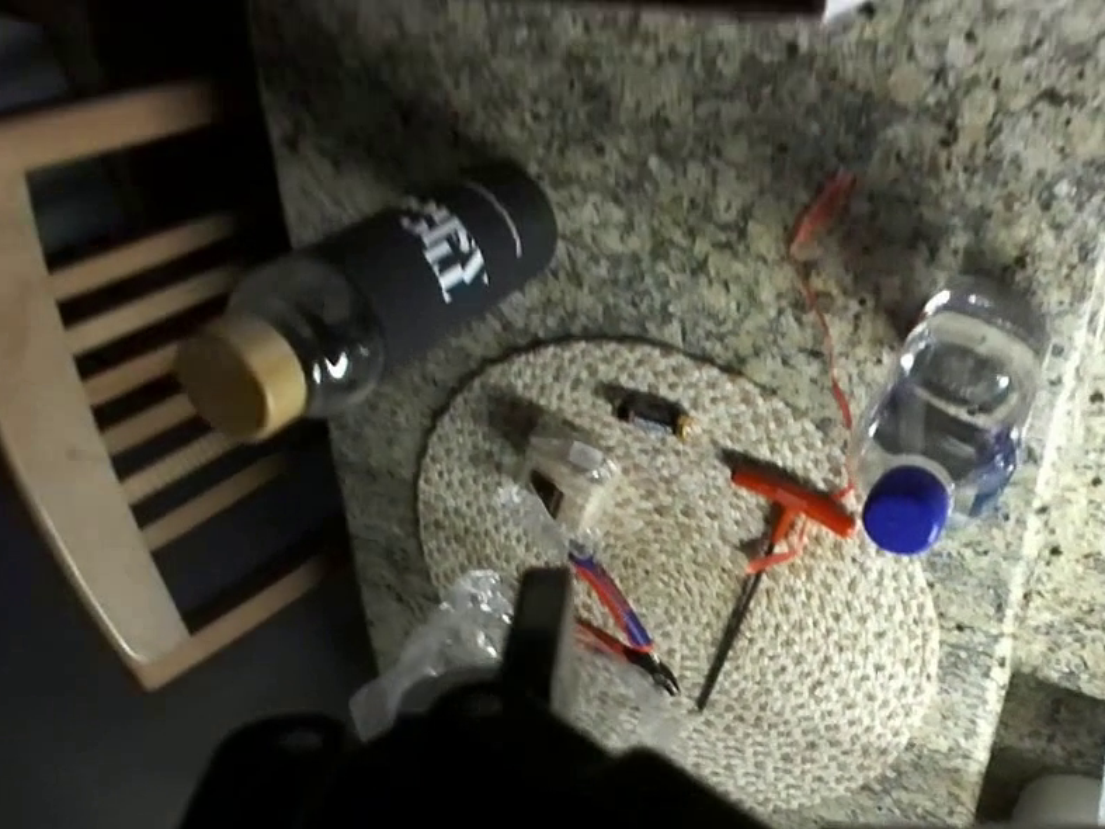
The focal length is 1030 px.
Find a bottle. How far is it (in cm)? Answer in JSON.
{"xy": [339, 314], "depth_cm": 45.2}
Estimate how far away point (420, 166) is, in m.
0.60
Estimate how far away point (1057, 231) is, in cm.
47.9
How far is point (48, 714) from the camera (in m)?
1.06
